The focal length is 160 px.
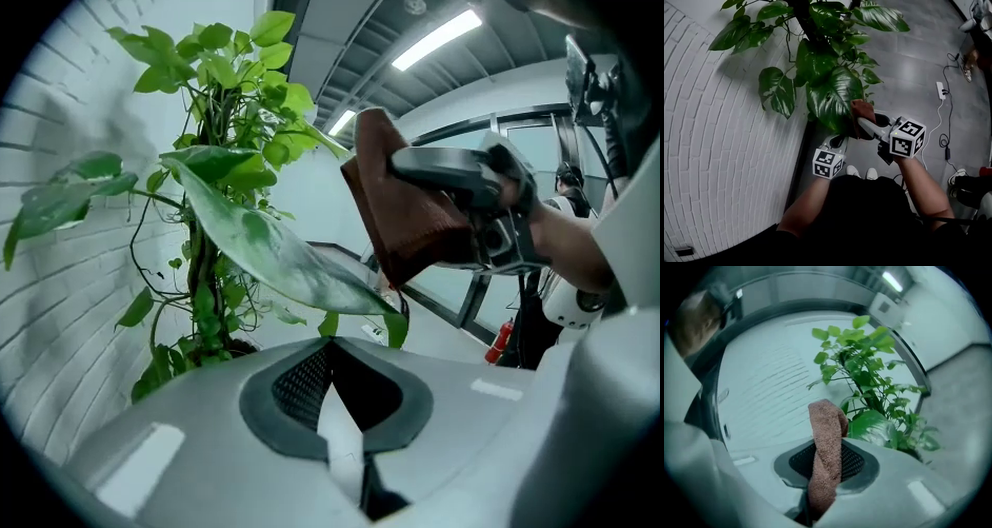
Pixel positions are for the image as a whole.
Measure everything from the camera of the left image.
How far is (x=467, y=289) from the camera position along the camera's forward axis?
155.5 cm

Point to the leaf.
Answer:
[268, 252]

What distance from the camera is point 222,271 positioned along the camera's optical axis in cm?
39.0

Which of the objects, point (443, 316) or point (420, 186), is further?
point (443, 316)

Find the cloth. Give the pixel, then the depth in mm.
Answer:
(400, 205), 105 mm

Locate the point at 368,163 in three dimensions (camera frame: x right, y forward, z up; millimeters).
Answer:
(31, 112, 80)

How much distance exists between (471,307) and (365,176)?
225.8 centimetres

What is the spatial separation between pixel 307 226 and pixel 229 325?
12.244ft

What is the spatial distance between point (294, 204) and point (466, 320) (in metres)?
4.012

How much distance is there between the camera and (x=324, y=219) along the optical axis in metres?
4.123

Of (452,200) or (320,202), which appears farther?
(320,202)

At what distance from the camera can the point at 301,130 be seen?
322mm

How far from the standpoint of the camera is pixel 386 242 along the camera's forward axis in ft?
0.358

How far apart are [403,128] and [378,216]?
3549mm

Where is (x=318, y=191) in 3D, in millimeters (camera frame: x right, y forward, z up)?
(-276, 3875, 1883)

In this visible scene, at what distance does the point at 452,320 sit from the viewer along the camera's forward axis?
167.7 cm

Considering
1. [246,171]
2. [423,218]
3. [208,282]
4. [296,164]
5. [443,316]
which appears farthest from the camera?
[296,164]

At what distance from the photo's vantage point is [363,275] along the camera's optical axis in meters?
2.881

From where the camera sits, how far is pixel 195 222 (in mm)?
329
